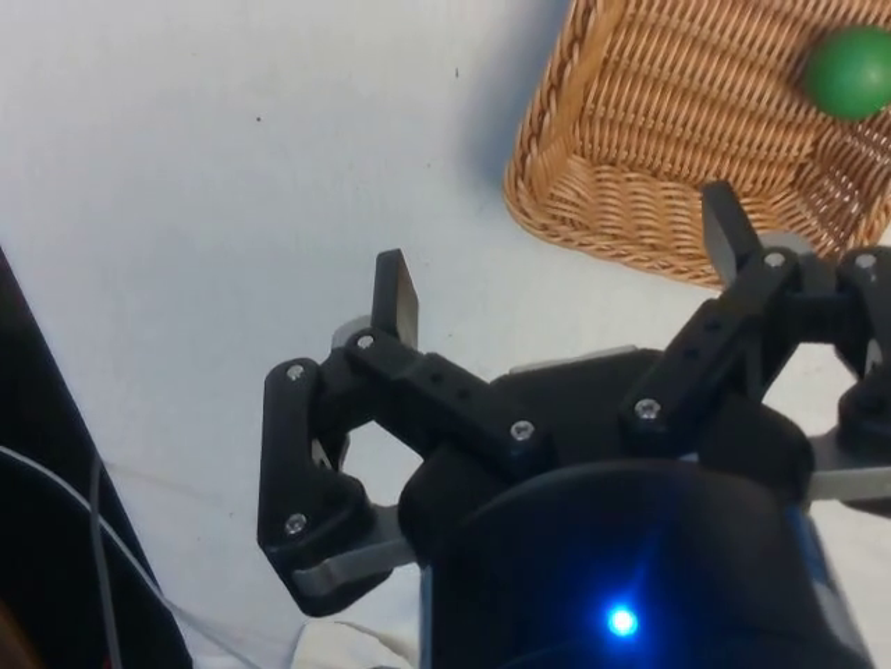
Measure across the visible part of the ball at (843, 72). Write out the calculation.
Real span ≈ 4.4 cm
Edges: (843, 27), (843, 121)
Span in the image = 121 - 27 = 94 px
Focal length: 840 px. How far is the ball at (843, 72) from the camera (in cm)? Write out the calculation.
Distance = focal length × real span / span in the image = 840 × 4.4 / 94 = 39.3 cm
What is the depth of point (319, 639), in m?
0.824
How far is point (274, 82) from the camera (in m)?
0.461
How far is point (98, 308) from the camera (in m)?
0.573
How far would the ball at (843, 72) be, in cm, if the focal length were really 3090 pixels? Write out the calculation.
Distance = focal length × real span / span in the image = 3090 × 4.4 / 94 = 144.6 cm
